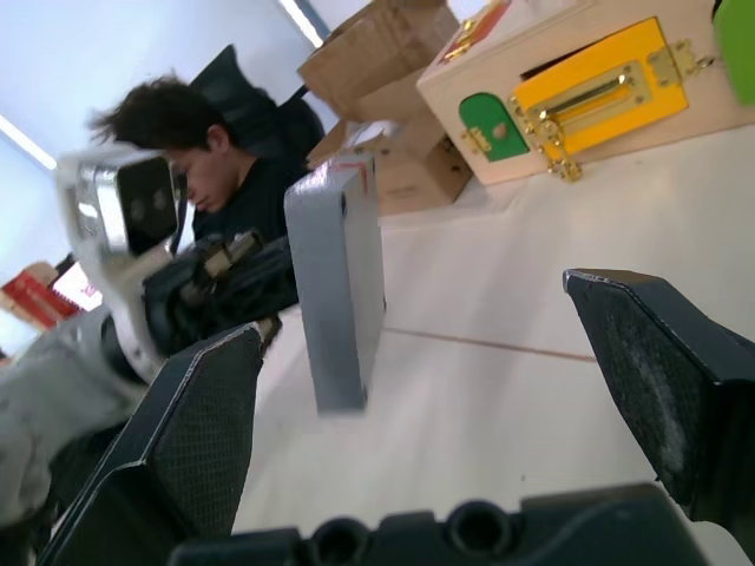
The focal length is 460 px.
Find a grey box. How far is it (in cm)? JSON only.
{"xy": [332, 205], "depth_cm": 11.8}
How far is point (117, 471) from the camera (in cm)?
5.9
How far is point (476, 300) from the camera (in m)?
0.354
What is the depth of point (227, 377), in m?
0.085
